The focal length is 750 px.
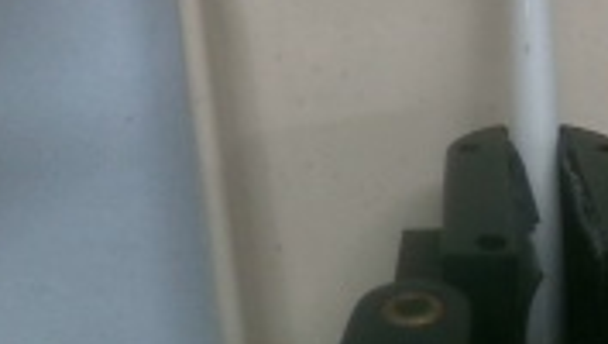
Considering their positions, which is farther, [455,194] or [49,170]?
[49,170]

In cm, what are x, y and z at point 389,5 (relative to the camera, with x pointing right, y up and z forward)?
(1.4, 2.7, 11.8)

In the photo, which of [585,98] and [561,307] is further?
[585,98]

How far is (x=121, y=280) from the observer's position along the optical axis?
10.7cm

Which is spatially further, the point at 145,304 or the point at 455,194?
the point at 145,304

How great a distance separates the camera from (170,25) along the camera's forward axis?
4.60 inches

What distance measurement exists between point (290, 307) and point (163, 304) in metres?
0.017

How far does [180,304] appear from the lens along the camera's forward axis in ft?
0.351

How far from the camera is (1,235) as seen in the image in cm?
10.8

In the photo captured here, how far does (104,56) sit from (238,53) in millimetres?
19

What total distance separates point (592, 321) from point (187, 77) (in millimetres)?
65

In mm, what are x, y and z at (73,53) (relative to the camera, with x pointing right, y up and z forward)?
(-32, 17, 115)

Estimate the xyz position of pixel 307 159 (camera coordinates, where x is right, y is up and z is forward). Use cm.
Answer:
(0.1, 0.2, 11.0)

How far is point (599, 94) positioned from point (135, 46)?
73mm

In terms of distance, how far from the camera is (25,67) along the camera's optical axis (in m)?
0.114

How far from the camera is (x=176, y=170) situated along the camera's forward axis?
112mm

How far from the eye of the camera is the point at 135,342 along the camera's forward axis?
0.105 m

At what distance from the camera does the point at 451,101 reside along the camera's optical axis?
11.4 centimetres

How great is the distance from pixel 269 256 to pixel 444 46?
4.3 cm

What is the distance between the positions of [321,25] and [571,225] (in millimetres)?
52

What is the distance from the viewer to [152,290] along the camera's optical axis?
10.7cm
